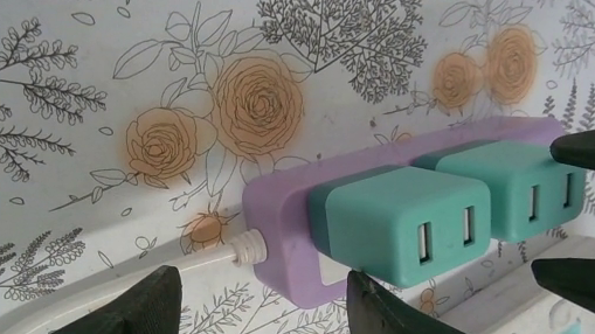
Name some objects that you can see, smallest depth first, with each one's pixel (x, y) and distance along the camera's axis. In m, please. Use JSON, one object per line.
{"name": "teal toy plug block", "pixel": [398, 225], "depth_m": 0.126}
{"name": "teal toy plug block", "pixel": [532, 194], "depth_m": 0.149}
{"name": "purple toy power strip", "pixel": [274, 204], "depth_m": 0.163}

